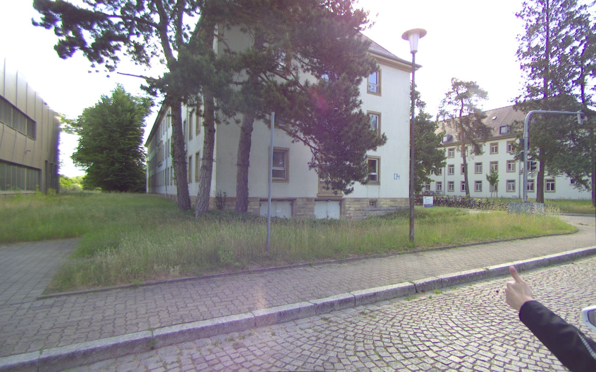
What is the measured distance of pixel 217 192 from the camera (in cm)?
1832

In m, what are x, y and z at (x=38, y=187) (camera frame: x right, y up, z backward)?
(-25.64, 0.09, -30.00)

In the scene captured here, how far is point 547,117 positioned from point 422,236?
91.1 ft

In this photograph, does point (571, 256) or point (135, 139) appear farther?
point (135, 139)

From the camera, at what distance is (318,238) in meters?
7.70

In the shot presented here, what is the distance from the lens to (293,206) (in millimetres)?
21094

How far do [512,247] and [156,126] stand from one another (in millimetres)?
53391

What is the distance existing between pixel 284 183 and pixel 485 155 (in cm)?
5449

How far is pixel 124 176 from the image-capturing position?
44.3m

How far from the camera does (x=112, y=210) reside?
14952 mm

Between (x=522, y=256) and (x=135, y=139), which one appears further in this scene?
(x=135, y=139)

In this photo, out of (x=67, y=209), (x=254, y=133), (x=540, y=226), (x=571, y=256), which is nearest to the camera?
(x=571, y=256)

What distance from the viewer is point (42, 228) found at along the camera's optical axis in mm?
8759

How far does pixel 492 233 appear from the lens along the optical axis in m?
9.69

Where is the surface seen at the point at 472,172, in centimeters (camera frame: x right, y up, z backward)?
(3503, 307, -6203)

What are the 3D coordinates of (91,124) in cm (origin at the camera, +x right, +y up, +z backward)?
(-2984, 881, -4367)

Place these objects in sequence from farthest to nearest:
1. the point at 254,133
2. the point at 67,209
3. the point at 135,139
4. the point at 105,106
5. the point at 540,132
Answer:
the point at 135,139 → the point at 105,106 → the point at 540,132 → the point at 254,133 → the point at 67,209

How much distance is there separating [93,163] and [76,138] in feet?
19.8

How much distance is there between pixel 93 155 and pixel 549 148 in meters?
53.0

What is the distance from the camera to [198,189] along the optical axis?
42.5 ft

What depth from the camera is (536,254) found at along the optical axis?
7347 millimetres

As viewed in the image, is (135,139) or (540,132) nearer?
(540,132)

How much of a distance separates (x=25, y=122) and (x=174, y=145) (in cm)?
2122
